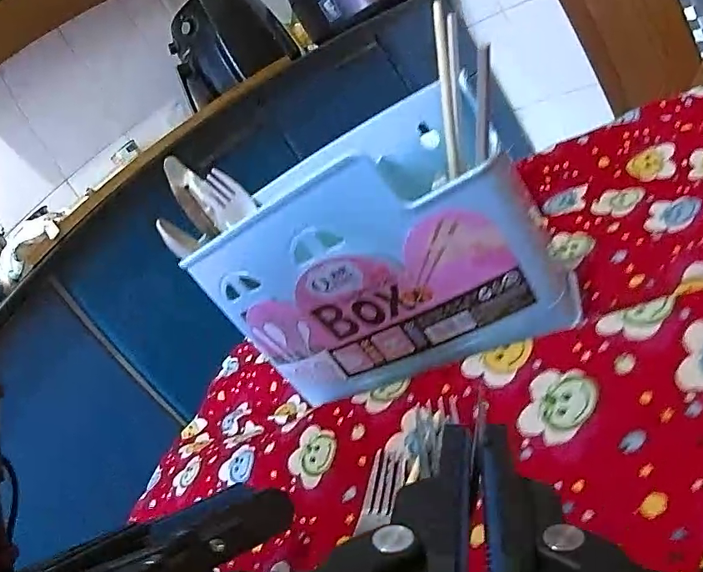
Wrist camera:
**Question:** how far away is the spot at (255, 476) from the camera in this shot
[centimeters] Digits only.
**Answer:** 31.3

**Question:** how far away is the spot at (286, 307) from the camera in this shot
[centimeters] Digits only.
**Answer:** 28.5

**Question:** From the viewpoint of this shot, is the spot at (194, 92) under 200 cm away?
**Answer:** Yep

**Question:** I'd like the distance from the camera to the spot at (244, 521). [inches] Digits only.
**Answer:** 7.0

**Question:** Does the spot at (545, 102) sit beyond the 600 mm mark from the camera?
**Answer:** Yep

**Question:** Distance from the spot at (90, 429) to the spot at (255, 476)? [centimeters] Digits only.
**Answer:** 46.1

